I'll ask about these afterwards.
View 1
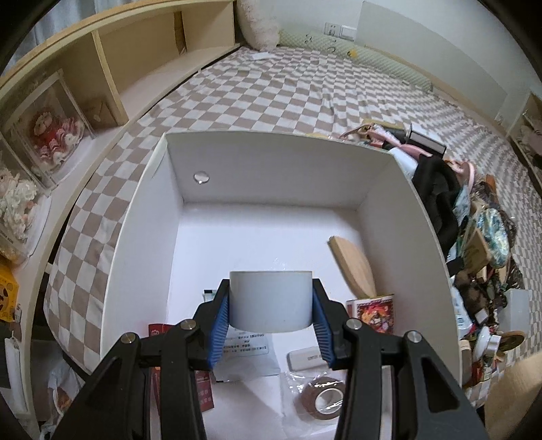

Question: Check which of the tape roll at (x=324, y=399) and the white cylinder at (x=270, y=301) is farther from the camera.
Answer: The tape roll is the farther one.

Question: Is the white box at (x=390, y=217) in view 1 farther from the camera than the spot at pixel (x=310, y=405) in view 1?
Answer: yes

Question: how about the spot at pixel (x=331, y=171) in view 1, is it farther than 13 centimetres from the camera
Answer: yes

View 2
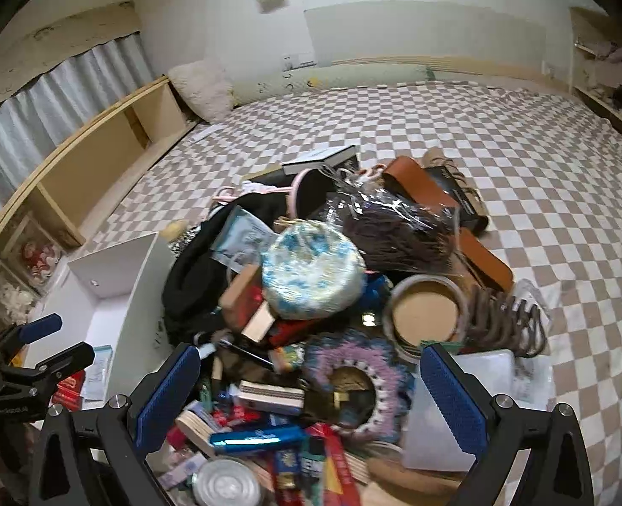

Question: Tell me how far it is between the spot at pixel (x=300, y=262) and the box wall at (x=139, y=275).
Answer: It comes to 19.8 centimetres.

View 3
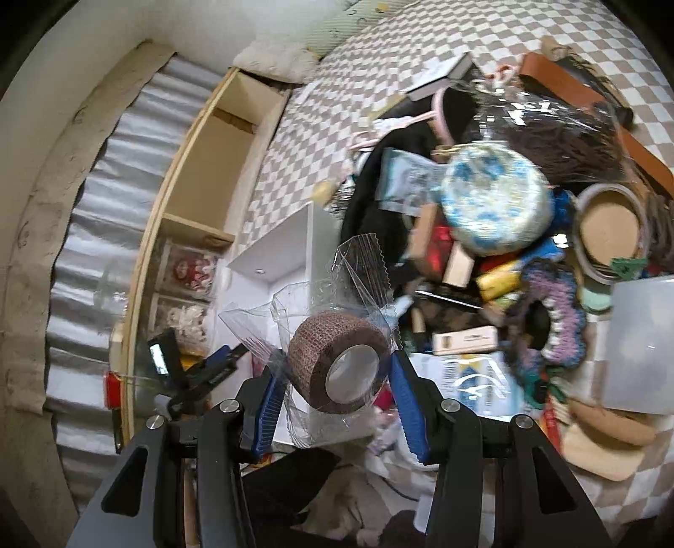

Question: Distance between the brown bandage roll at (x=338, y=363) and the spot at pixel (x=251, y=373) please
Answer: Approximately 42.0 centimetres.

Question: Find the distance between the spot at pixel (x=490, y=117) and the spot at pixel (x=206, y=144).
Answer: Around 110.5 centimetres, point to point.

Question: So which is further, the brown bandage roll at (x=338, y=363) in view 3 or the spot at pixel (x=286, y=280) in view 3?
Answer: Farther: the spot at pixel (x=286, y=280) in view 3

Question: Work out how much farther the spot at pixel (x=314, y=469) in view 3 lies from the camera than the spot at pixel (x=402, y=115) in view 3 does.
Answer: Just about 5.5 centimetres.

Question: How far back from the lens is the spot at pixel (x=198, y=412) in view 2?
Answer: The depth is 18.8 centimetres.

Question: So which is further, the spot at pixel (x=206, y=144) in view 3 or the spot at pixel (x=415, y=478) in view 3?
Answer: The spot at pixel (x=206, y=144) in view 3, by depth.

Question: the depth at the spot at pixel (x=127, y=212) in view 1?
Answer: It's about 12.2 centimetres away.

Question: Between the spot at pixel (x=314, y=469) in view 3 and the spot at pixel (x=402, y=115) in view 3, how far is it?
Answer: roughly 66.5 centimetres

